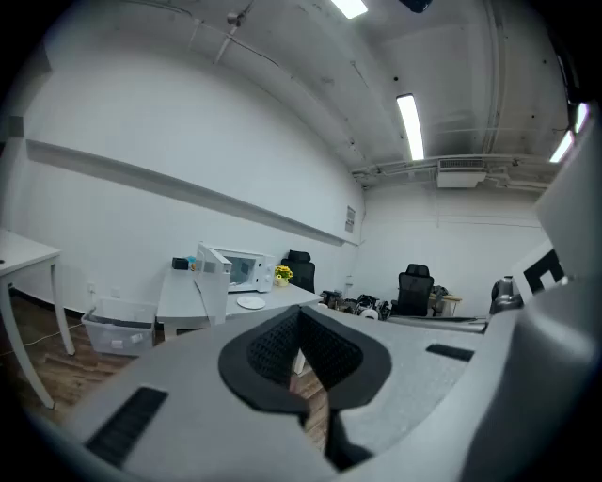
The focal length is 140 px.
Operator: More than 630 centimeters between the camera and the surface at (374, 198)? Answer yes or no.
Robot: no
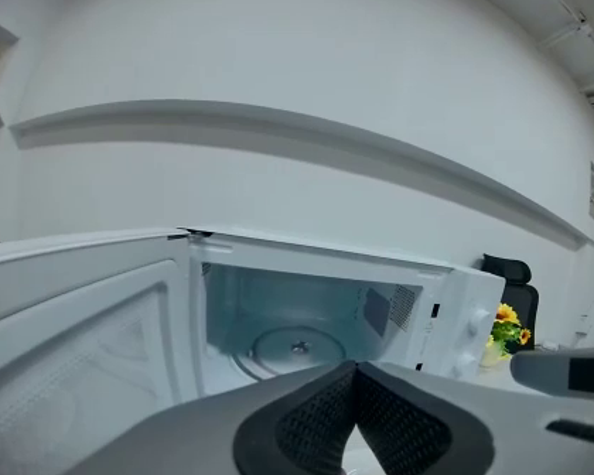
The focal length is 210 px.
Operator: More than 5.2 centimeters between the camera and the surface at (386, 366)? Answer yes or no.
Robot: yes
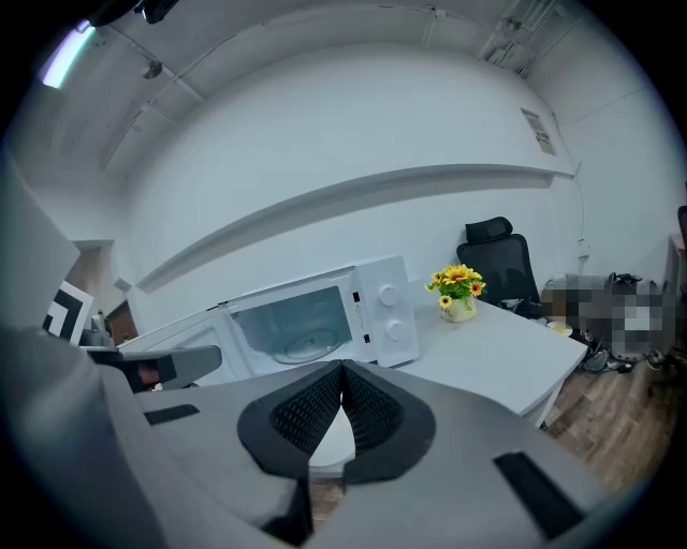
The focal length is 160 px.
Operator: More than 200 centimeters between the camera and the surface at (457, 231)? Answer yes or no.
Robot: no
